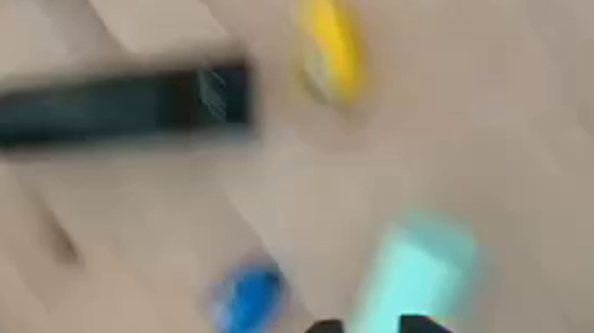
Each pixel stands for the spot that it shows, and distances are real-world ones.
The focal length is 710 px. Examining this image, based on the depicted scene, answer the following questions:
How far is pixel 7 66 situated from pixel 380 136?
0.203m

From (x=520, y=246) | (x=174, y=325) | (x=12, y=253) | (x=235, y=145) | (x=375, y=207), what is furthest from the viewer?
(x=12, y=253)

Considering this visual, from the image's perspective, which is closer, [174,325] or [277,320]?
[277,320]

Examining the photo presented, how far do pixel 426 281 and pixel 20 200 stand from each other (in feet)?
0.777

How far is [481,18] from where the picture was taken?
26.6cm

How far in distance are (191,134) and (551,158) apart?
0.487 ft

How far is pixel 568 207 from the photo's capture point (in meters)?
0.262

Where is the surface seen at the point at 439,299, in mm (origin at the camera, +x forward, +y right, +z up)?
(250, 51, -48)

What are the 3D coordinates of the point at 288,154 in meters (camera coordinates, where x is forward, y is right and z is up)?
(0.309, -0.004, 0.005)

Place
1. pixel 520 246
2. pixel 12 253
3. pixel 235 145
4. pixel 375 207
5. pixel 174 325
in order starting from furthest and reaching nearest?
pixel 12 253 > pixel 174 325 > pixel 235 145 > pixel 375 207 > pixel 520 246

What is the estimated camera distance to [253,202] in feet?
1.051

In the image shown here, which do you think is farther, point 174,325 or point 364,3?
point 174,325

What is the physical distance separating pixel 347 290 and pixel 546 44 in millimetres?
128

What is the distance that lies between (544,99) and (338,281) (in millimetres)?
114

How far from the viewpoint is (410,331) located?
97 millimetres

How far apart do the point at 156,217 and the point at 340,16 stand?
136mm

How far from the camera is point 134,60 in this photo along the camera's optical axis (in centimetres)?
33.5

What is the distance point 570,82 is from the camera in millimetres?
255

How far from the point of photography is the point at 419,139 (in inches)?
11.12

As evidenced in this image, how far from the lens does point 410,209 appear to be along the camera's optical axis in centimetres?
28.8

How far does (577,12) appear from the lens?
0.251 meters

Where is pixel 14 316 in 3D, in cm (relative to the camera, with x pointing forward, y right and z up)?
(40.0, -16.2, -8.6)

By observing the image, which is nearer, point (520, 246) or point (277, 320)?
point (520, 246)
